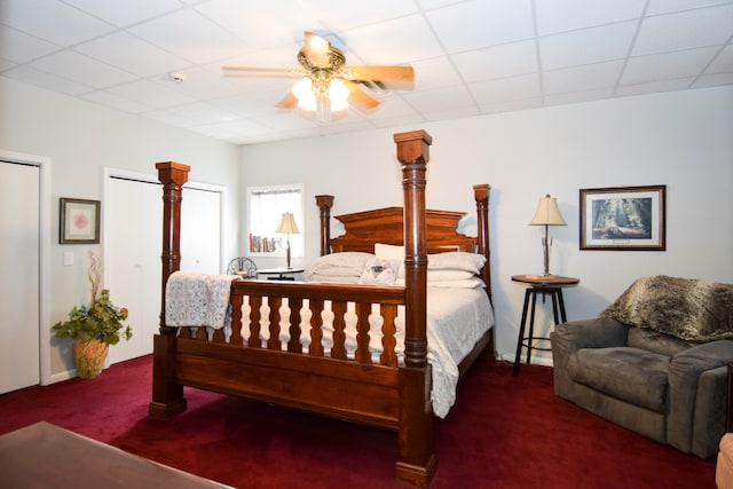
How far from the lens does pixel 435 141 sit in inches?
173

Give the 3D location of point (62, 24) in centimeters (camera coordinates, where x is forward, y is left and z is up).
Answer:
(249, 181, 131)

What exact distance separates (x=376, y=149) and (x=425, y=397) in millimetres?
3241

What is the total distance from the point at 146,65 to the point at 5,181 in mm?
1470

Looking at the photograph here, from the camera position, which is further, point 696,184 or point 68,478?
point 696,184

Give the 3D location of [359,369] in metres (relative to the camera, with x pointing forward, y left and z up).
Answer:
(2.20, 0.04, -0.66)

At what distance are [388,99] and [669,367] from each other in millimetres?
2851

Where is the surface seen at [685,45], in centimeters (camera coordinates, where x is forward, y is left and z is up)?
(272, -207, 130)

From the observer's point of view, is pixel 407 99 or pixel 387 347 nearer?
pixel 387 347

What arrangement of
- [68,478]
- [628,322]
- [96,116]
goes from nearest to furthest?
[68,478] < [628,322] < [96,116]

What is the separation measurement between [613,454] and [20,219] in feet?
14.8

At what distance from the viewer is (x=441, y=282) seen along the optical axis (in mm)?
3760

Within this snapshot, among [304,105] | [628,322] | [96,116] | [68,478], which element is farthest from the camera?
[96,116]

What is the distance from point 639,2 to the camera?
224 centimetres

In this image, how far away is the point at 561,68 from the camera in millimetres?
3082

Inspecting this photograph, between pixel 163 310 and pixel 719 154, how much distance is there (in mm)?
4461

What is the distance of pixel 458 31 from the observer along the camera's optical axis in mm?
2557

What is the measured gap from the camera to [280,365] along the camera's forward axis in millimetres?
2418

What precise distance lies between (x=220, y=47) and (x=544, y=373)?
3.68 meters

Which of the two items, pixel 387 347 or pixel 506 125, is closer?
pixel 387 347

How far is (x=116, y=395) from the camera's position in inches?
127

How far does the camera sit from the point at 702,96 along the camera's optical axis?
11.4 feet

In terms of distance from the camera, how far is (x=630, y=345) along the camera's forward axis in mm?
3178
